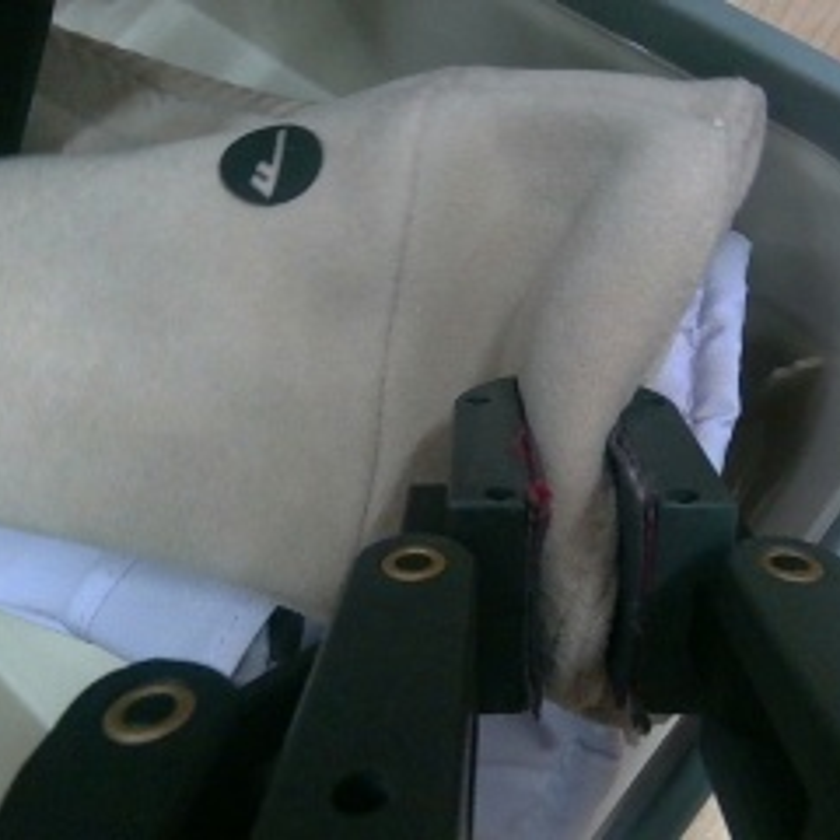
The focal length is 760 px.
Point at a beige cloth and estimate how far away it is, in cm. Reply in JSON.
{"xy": [92, 355], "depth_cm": 9.7}
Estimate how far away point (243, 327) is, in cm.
9.8
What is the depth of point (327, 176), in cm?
9.6
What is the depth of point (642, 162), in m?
0.090
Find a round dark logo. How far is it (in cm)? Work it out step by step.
Location: (271, 159)
Edges: (222, 166), (320, 166)
Size in the image = 320 - 222 = 98 px
Actual size ≈ 1.2 cm
Distance = focal length · actual size / size in the image = 760 · 1.2 / 98 = 9.3 cm
